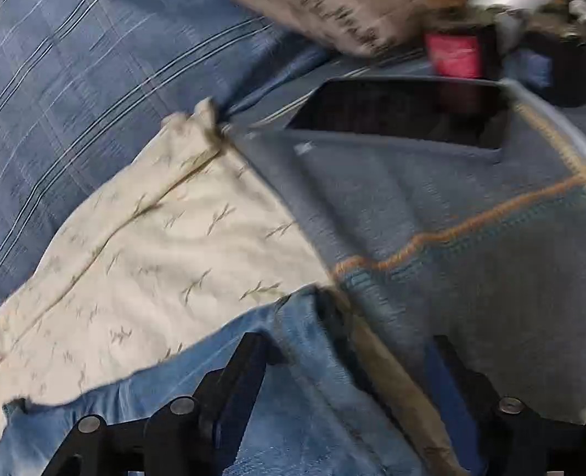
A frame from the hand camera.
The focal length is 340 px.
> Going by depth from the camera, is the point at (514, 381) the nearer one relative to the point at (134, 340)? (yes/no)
Yes
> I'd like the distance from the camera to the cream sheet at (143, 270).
The range from the camera to the cream sheet at (143, 270) is 0.234 m.
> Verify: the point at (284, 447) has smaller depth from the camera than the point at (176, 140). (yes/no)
Yes
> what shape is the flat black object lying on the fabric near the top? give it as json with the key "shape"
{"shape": "rectangular"}
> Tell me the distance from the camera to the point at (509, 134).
In this image, the depth of the point at (509, 134) is roughly 0.171 m.
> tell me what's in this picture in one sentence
a close-up of rumpled cream and blue cloth with denim-like fabric around it, a flat black object lying near the top, and dark gripper fingers at the bottom edge.
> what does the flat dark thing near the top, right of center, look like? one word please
phone
